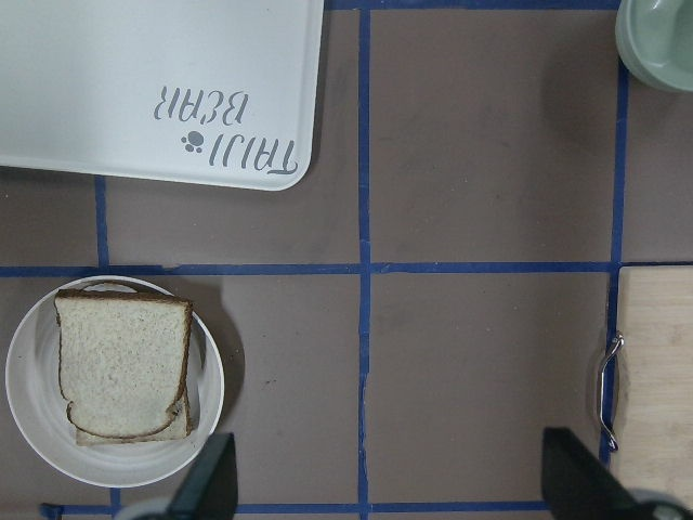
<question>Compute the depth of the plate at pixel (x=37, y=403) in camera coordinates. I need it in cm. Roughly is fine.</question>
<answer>~48 cm</answer>
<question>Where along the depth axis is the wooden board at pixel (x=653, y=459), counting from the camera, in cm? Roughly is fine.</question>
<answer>~48 cm</answer>
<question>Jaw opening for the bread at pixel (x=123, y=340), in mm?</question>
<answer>~107 mm</answer>
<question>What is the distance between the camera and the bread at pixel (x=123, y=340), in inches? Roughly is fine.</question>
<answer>~17 in</answer>
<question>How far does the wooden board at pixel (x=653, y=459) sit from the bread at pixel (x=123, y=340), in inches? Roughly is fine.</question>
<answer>~20 in</answer>
